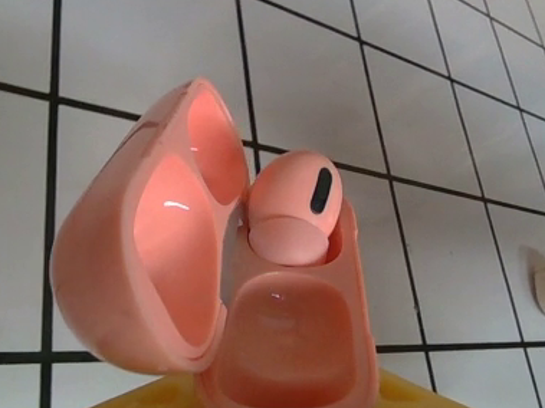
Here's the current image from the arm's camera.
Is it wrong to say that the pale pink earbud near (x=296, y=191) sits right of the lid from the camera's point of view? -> No
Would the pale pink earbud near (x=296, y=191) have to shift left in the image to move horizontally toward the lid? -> Yes
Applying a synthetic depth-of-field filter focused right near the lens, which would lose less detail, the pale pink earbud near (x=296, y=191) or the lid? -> The lid
